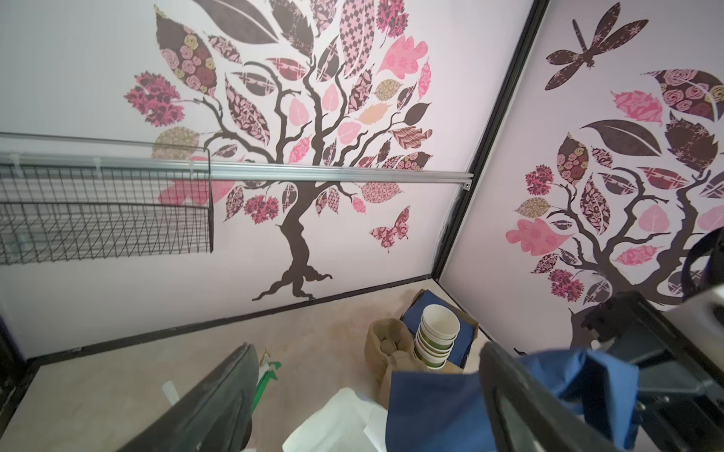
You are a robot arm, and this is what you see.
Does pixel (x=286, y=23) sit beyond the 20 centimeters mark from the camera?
Yes.
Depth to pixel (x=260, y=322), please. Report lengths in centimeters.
72.0 centimeters.
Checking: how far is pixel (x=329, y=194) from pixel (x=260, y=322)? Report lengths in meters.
0.396 meters.
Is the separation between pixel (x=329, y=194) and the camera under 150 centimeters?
Yes.
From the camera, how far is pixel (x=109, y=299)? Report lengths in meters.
0.569 meters.
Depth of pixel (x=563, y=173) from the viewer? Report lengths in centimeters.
71.0 centimeters.
